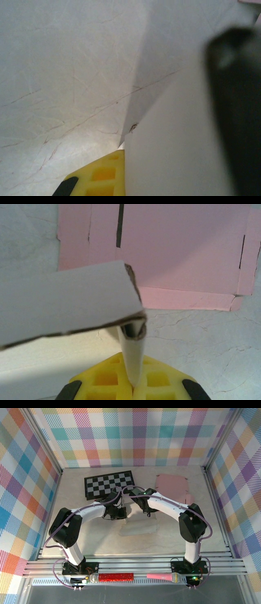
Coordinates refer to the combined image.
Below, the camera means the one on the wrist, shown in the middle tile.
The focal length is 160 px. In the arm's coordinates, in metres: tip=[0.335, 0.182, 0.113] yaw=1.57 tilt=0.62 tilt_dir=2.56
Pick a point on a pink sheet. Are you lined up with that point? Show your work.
Pink sheet: pixel (175, 249)
Going straight down, the gripper lands at: (99, 337)
Offset right in the image ≈ 0.105 m
Offset up in the image ≈ 0.115 m
Image right, in the arm's axes = (cos(yaw), sin(yaw)) = (cos(1.57), sin(1.57)) = (0.001, 1.000)
Image up, in the arm's axes = (-sin(yaw), cos(yaw)) = (-1.000, 0.001)
Move = offset right × image right + offset up × image up = 0.105 × (0.001, 1.000) + 0.115 × (-1.000, 0.001) = (-0.115, 0.105) m
Goal = tip + move = (0.335, 0.182) + (-0.115, 0.105) = (0.220, 0.287) m
Distance to move = √((-0.115)² + 0.105²) = 0.156 m
Lined up (within 0.02 m)? 0.156 ≥ 0.02, so no
